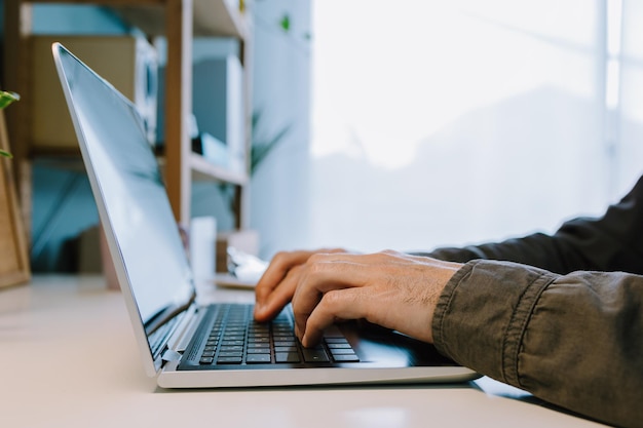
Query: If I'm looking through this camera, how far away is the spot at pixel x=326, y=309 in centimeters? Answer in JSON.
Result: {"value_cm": 56.2}
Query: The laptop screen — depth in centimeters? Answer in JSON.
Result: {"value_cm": 63.1}
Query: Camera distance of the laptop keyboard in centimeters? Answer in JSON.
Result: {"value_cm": 59.4}
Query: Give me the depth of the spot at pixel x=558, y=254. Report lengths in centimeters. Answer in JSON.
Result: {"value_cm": 87.9}
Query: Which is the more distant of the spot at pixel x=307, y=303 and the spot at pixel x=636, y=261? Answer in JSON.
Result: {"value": "spot at pixel x=636, y=261"}
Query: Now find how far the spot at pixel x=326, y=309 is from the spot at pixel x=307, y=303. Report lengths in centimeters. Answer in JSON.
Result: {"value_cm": 3.5}
